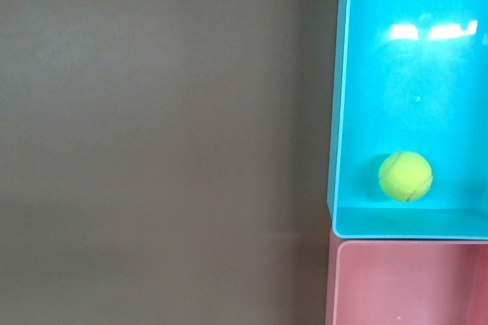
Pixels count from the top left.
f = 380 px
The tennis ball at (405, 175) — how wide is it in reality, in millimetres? 64mm.
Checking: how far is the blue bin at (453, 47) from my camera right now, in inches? 19.3in.
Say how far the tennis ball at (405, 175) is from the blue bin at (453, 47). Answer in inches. 7.2in.
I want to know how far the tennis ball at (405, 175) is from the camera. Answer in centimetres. 47.3cm.
